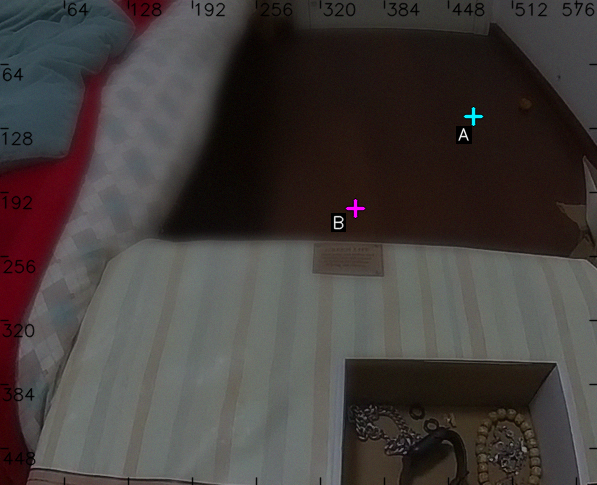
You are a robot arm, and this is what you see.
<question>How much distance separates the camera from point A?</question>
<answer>5.5 ft.</answer>
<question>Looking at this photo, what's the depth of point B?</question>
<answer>4.3 ft.</answer>
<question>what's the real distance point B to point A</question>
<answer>2.2 ft.</answer>
